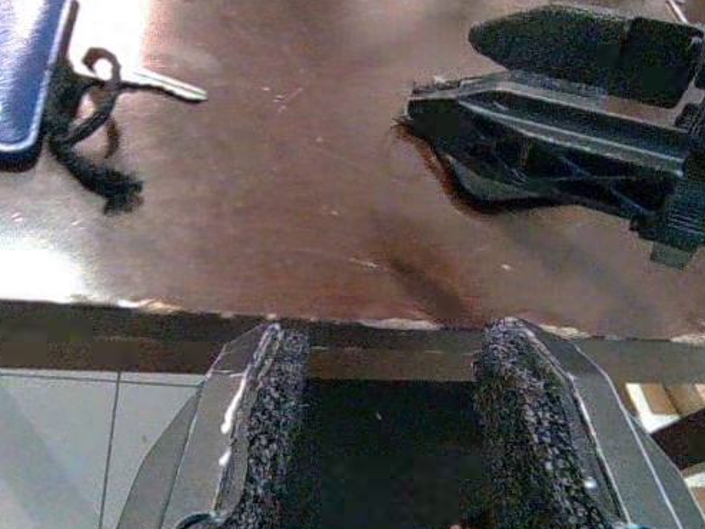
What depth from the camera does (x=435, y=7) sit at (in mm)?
335

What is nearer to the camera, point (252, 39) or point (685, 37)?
point (685, 37)

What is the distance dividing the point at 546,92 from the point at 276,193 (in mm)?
96

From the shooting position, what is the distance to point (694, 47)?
18.5 cm

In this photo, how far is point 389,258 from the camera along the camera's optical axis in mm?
212

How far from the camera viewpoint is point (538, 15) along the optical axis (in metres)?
0.20

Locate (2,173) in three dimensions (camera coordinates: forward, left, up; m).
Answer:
(0.171, 0.106, 0.027)

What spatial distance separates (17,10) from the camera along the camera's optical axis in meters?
0.19

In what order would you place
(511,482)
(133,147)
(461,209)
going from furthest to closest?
1. (461,209)
2. (133,147)
3. (511,482)

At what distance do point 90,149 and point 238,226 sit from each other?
54 millimetres

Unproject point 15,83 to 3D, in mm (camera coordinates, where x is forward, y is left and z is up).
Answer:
(179, 106, 57)

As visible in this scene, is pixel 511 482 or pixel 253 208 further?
pixel 253 208

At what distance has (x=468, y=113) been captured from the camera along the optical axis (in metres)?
0.16

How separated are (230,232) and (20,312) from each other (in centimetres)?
6.7

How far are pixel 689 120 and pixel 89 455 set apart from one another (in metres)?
0.87

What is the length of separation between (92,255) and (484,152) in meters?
0.12

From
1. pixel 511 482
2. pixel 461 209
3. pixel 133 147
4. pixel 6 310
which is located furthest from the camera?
pixel 461 209

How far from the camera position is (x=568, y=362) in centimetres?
8.5

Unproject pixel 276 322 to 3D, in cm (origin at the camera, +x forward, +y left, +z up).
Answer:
(18.1, 2.4, -1.8)

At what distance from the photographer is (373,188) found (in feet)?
0.76

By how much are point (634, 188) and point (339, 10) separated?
196 mm

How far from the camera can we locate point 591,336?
0.728 ft
